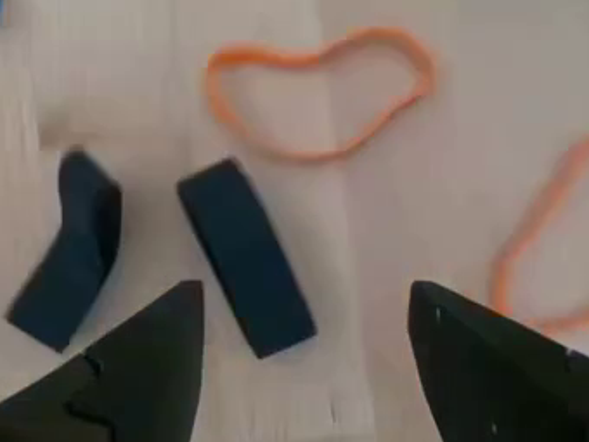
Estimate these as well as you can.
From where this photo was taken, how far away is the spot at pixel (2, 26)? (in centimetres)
~17.6 cm
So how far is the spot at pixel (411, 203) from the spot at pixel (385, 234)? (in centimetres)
~1.3 cm
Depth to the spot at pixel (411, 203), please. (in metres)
~0.181 m
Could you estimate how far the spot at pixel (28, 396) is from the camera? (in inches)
~2.4 in
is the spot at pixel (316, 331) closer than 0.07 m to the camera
nope
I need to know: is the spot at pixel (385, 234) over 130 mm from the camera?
yep
